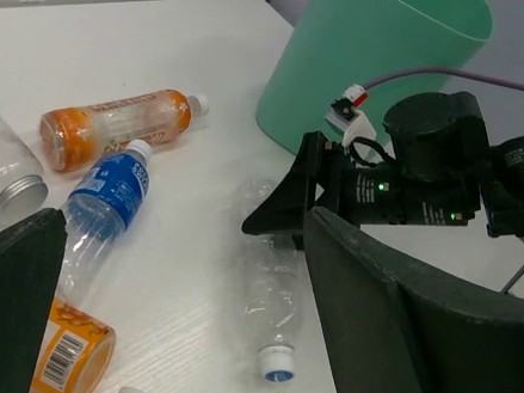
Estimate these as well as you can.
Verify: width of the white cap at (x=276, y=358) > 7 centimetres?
no
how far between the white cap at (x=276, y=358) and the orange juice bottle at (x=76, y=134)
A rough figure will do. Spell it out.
twenty-nine centimetres
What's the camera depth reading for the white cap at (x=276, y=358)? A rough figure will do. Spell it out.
forty-two centimetres
